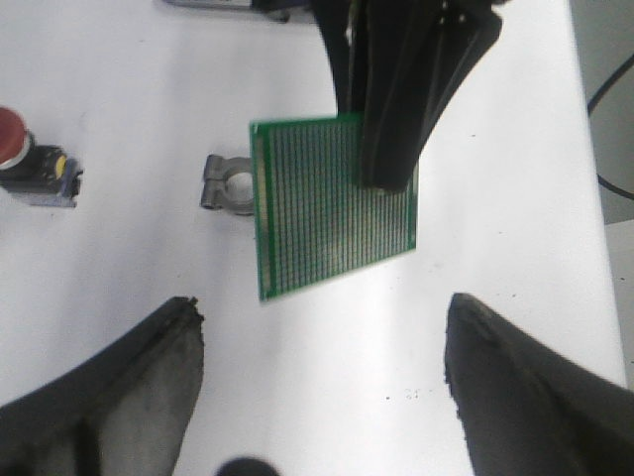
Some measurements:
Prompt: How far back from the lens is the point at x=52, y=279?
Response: Around 12.4 in.

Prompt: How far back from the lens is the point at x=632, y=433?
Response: Around 2.4 in.

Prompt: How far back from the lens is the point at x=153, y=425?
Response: Around 3.5 in.

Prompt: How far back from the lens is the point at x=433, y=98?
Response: Around 6.8 in.

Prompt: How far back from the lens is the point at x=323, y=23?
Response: Around 7.0 in.

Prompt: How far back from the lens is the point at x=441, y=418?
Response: Around 11.2 in.

